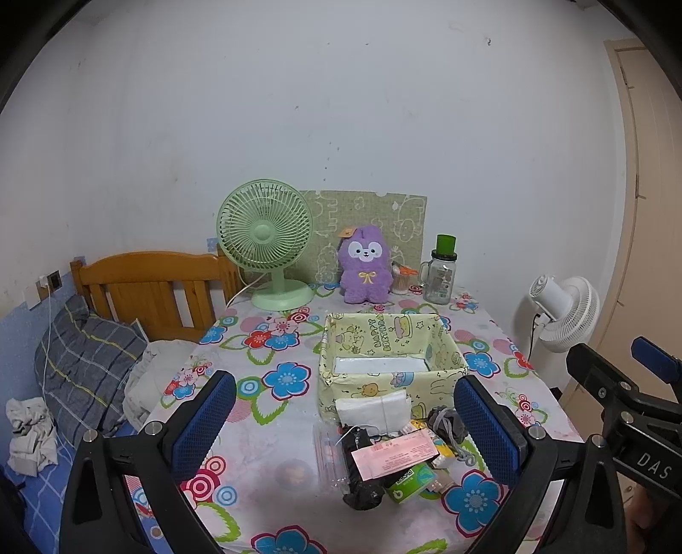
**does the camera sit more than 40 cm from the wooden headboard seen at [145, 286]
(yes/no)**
yes

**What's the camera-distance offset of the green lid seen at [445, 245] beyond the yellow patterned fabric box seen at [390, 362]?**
18.4 cm

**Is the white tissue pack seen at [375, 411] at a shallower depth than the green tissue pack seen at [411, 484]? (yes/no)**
no

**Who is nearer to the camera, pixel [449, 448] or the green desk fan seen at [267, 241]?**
pixel [449, 448]

